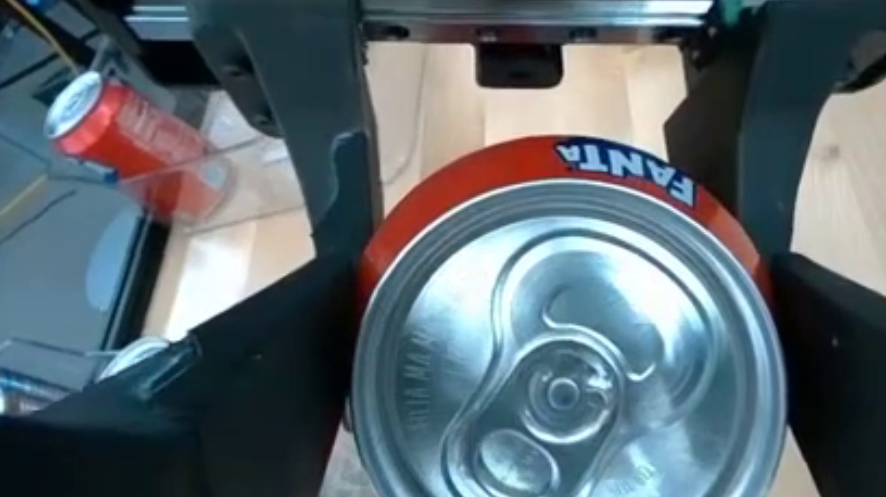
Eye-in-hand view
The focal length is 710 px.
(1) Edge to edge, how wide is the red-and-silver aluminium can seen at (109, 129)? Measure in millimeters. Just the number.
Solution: 53
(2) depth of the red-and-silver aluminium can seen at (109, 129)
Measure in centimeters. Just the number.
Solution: 45.1
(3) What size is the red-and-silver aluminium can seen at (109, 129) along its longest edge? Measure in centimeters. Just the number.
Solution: 13.2
